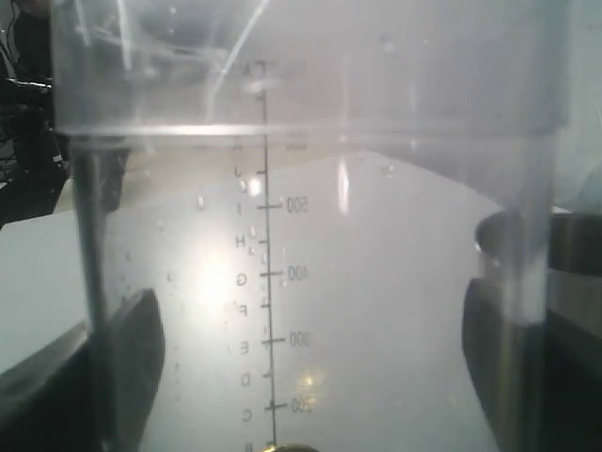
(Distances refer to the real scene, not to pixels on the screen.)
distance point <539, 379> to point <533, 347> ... 6 mm
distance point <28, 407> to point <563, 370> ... 83 mm
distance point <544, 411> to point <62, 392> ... 82 mm
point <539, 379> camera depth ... 85 mm
